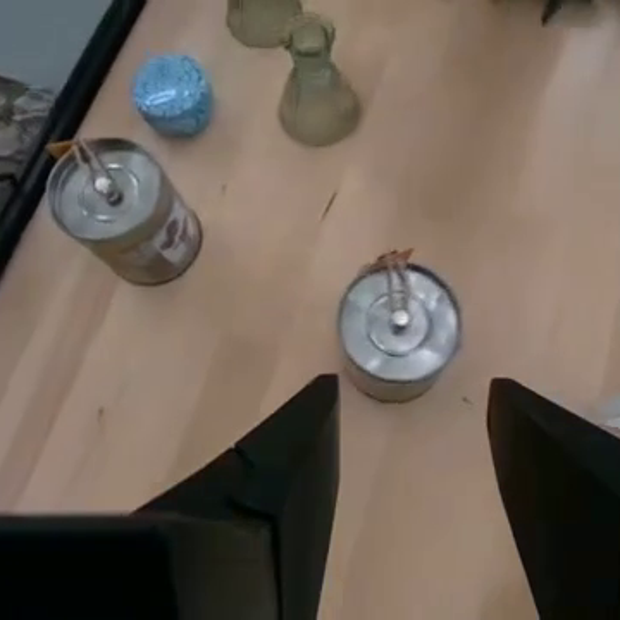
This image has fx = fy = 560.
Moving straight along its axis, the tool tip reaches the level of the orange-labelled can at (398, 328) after 8 in.
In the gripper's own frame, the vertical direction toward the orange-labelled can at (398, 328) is down.
